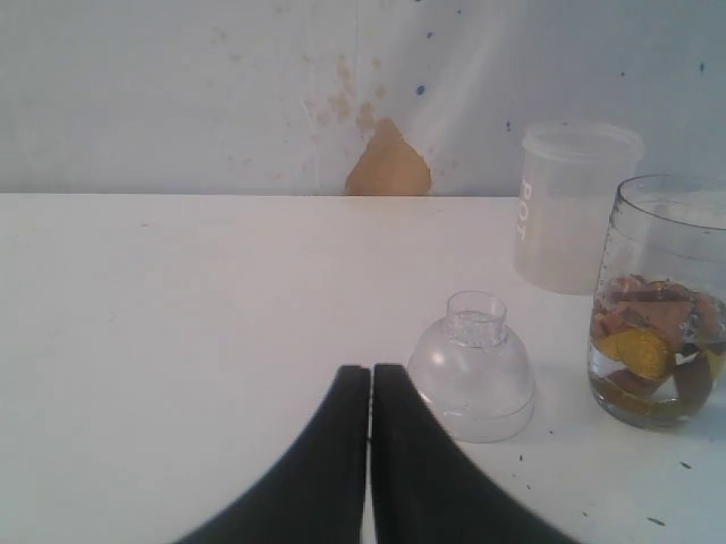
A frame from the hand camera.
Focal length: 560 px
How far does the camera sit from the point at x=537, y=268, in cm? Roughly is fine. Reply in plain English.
The distance between the lens and the point at x=537, y=268 is 54 cm.
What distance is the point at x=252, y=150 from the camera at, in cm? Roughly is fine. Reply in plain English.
The point at x=252, y=150 sits 72 cm from the camera.
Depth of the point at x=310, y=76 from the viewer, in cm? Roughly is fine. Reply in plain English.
In this image, the depth of the point at x=310, y=76 is roughly 68 cm.
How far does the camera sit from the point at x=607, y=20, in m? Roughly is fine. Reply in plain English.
Along the camera's viewing axis, the point at x=607, y=20 is 0.65 m out.
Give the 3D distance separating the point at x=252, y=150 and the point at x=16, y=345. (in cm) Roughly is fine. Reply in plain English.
Measured in 3D, the distance from the point at x=252, y=150 to the point at x=16, y=345 is 36 cm.
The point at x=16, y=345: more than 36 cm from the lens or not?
yes
